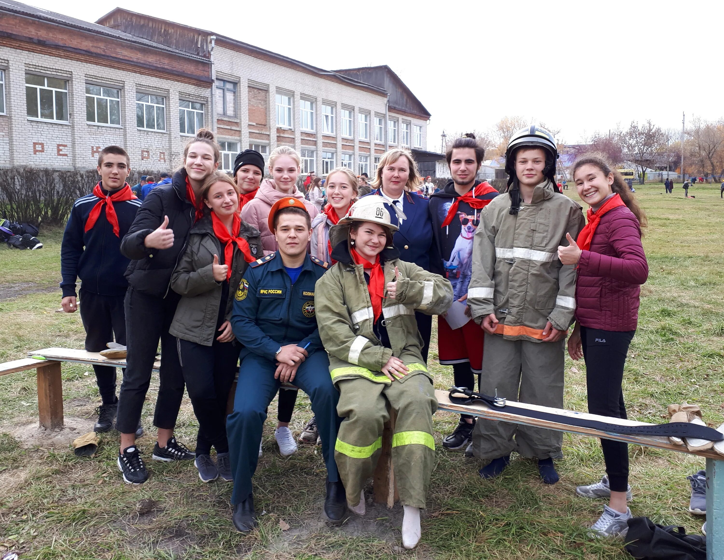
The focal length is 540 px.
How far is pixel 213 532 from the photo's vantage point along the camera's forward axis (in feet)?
9.66

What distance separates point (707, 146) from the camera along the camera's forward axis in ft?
233

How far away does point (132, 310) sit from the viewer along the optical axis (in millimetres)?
3486

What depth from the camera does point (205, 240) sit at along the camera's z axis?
344 cm

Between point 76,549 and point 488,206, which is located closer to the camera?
point 76,549

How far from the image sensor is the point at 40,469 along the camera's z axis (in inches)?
140

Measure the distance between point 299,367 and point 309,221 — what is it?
97 cm

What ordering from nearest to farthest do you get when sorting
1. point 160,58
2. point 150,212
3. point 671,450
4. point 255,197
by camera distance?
point 671,450
point 150,212
point 255,197
point 160,58

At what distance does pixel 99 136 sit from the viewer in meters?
24.2

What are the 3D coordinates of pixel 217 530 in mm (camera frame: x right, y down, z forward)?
(-787, 1368, 2959)

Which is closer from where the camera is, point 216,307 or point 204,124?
point 216,307

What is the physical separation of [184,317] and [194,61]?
2832cm

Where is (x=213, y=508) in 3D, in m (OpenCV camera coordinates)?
(-0.87, 1.34, 3.17)

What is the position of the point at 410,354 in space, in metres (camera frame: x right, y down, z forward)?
(0.30, 0.46, 3.33)

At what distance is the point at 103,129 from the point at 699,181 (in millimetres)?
69365

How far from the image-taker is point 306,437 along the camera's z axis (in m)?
4.08

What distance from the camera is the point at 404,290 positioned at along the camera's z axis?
3.21m

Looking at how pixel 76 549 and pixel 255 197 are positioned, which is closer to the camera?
pixel 76 549

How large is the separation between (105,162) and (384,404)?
107 inches

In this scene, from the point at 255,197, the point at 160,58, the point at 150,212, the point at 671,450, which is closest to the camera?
the point at 671,450

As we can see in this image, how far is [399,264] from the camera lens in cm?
343

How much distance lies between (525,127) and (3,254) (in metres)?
13.7

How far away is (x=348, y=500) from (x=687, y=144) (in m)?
87.9
